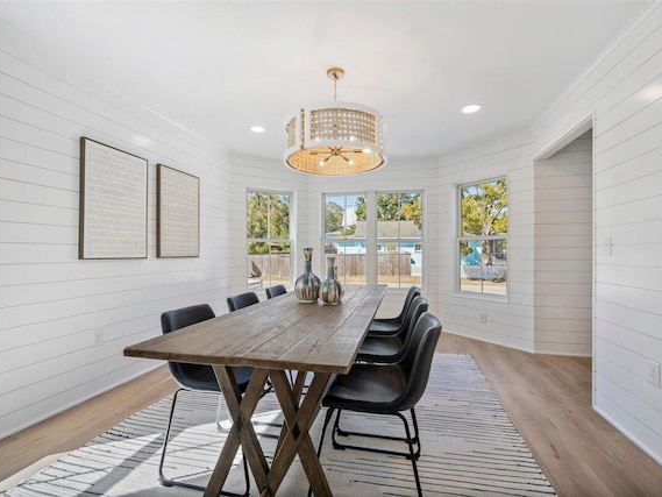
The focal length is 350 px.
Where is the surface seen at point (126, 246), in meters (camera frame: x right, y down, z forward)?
(-1.73, -0.02, 2.97)

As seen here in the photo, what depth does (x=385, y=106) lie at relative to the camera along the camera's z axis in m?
3.21

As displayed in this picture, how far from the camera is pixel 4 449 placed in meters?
2.00

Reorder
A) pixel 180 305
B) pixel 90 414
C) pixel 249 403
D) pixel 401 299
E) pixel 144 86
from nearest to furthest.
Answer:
1. pixel 249 403
2. pixel 90 414
3. pixel 144 86
4. pixel 180 305
5. pixel 401 299

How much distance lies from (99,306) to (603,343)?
372cm

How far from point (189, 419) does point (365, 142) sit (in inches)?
84.9

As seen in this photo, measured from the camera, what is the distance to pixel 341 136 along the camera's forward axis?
2146 millimetres

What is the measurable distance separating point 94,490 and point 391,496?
54.7 inches

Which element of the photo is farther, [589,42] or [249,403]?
[589,42]

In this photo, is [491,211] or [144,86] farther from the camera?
[491,211]

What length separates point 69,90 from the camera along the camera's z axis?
2.53 metres

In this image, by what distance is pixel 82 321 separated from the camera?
2625mm

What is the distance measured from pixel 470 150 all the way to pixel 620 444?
3.48m

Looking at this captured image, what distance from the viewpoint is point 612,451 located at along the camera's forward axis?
1940mm

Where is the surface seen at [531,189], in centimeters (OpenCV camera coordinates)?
(221, -66, 379)

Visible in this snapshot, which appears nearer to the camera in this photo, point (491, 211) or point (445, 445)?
point (445, 445)

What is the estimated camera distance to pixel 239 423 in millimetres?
1471

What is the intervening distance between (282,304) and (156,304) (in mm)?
1589

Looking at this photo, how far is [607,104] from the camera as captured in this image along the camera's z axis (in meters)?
2.31

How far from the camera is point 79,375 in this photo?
261 centimetres

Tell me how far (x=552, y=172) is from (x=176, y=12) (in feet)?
12.2

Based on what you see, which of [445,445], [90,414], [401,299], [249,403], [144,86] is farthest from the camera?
[401,299]

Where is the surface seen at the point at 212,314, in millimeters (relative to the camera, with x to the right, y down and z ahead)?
(-780, 436, 2298)
